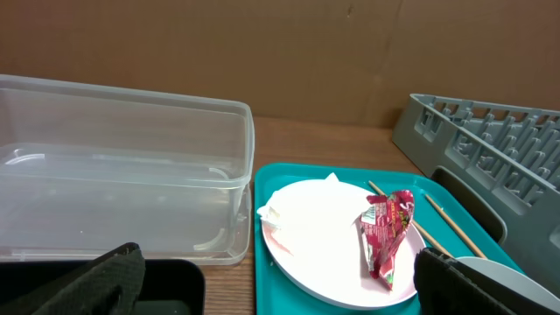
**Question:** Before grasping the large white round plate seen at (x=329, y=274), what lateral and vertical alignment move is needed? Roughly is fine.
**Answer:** Right 5cm, down 16cm.

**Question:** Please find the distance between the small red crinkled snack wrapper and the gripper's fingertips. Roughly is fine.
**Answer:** Approx. 28cm.

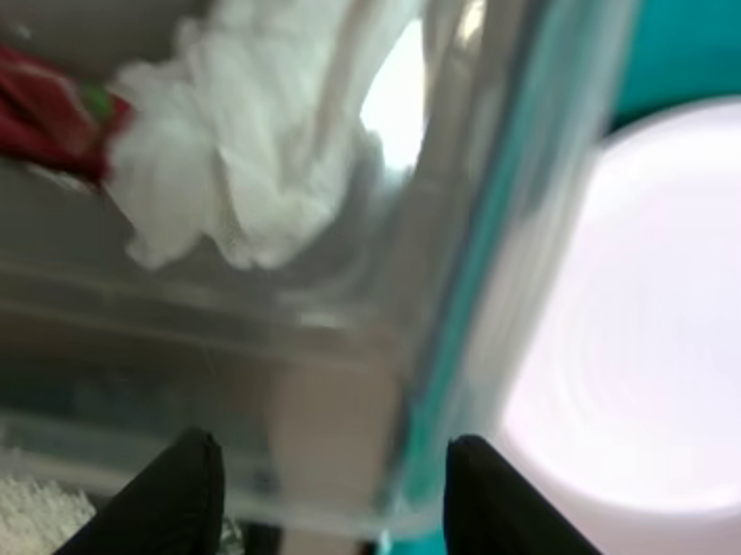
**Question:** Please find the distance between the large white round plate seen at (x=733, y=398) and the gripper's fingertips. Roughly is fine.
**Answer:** Approx. 24cm.

